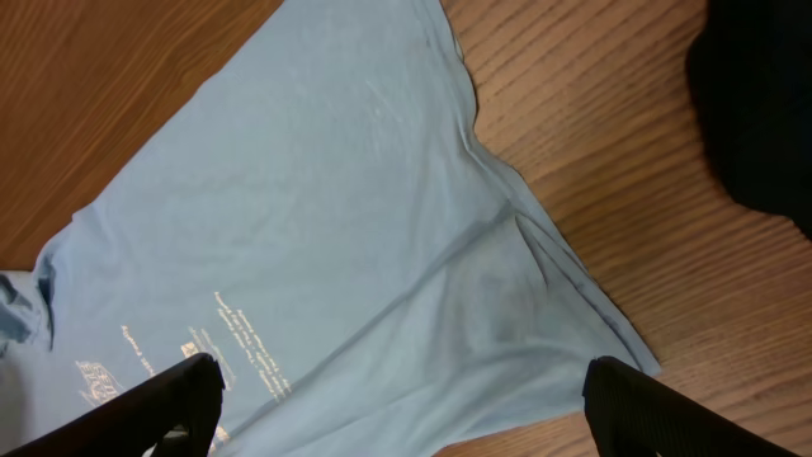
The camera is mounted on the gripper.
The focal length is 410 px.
How far does the hand have to reach forward to get level with the T-shirt at (314, 241), in mm? Roughly is fine.
197mm
Sideways distance, fingertips to the black garment at (751, 50), in mm? Roughly is fine.
right: 149mm
Up or down, and how much, to bring the fingers in line with the black garment at (751, 50) in the wrist camera picture, in mm? Roughly is fine.
up: 67mm
For alignment with the T-shirt at (314, 241), would you move the gripper left or right?
left
how much further forward from the gripper tips to the black garment at (751, 50)
In mm, please. Roughly is fine.
120mm
